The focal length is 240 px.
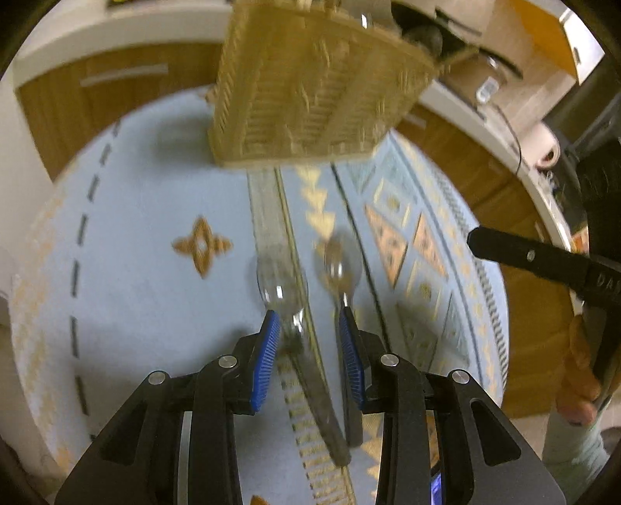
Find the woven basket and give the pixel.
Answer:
(311, 89)

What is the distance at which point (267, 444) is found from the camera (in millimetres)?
116

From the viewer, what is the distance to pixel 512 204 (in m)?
0.703

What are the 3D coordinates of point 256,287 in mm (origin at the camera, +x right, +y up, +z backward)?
(-37, -20, -157)

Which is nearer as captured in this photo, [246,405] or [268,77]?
[246,405]

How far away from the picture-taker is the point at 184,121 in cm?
19.2

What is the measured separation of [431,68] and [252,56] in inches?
6.05

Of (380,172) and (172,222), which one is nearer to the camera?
(172,222)

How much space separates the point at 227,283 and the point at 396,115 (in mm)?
220

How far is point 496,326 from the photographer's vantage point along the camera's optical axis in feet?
0.814

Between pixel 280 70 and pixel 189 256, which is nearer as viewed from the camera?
pixel 280 70

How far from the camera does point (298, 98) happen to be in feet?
0.466

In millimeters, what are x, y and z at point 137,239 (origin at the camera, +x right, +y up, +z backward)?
(-122, 13, -136)

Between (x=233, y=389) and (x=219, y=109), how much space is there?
0.187m

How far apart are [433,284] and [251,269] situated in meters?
0.180

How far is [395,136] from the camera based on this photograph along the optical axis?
32.4 cm

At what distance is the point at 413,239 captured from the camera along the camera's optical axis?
238mm

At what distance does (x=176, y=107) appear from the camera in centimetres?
19.7
